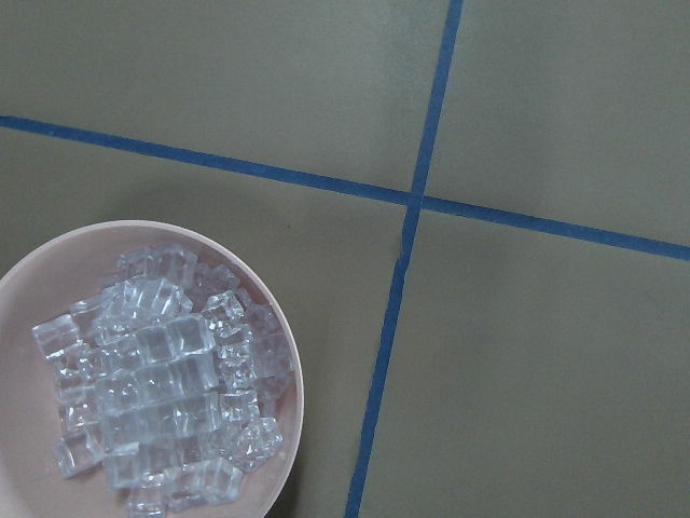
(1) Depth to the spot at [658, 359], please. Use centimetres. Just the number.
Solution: 35.8
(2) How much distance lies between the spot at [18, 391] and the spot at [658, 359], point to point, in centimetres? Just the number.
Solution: 43.8
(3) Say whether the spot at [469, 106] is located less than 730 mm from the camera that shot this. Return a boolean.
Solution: True
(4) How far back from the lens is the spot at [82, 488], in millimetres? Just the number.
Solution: 328
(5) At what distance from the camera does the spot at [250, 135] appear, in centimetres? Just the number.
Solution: 38.4
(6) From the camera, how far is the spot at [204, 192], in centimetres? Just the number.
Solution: 38.3
